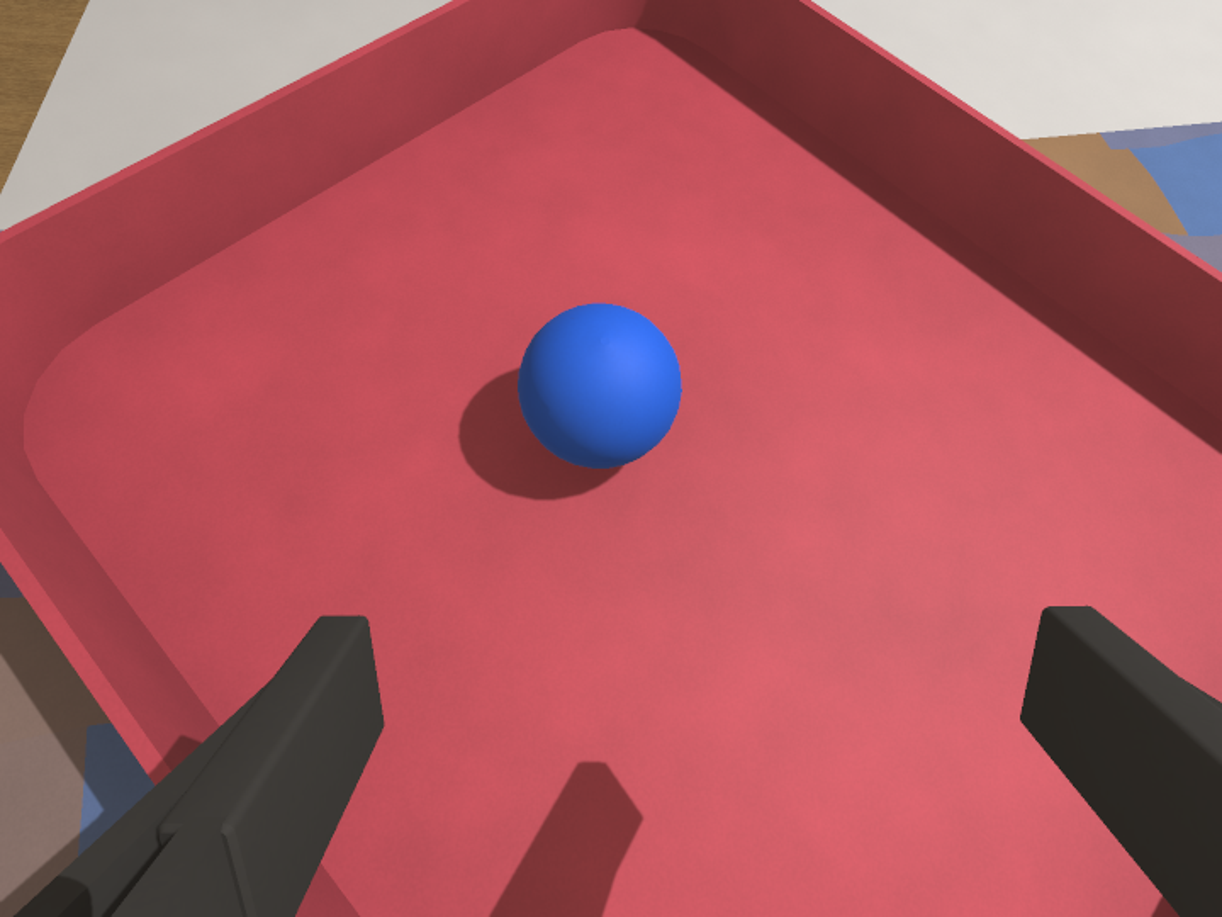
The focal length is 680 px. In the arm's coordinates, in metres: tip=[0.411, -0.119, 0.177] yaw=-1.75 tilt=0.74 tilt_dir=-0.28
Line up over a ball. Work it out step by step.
Ball: pixel (599, 386)
Going straight down, the gripper lands at: (634, 710)
Gap right in the picture: about -0.010 m
Gap up in the picture: about 0.068 m
Picture right, in the arm's axes = (cos(yaw), sin(yaw)) = (cos(-1.75), sin(-1.75)) = (-0.178, -0.984)
Picture up, in the arm's axes = (-sin(yaw), cos(yaw)) = (0.984, -0.178)
Move = gap right * picture right + gap up * picture up = -0.010 * (-0.178, -0.984) + 0.068 * (0.984, -0.178) = (0.069, -0.002) m
New position = tip + move = (0.411, -0.119) + (0.069, -0.002) = (0.480, -0.121) m
Length of the move = sqrt(0.069^2 + (-0.002)^2) = 0.069 m
Lined up before moving (within 0.02 m)? 0.069 >= 0.02, so no
